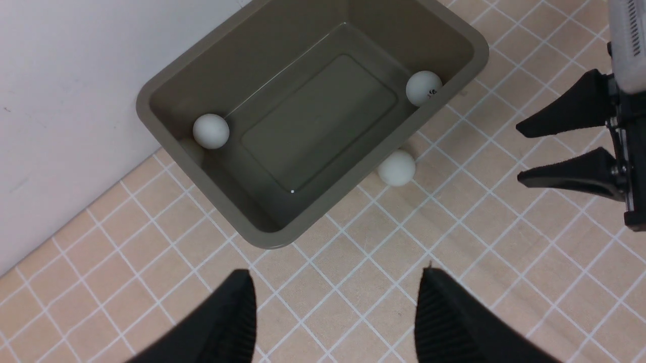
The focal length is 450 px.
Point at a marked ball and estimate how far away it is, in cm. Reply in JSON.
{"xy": [424, 88], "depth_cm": 49.1}
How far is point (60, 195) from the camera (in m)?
0.468
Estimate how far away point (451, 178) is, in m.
0.503
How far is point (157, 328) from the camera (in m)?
0.453
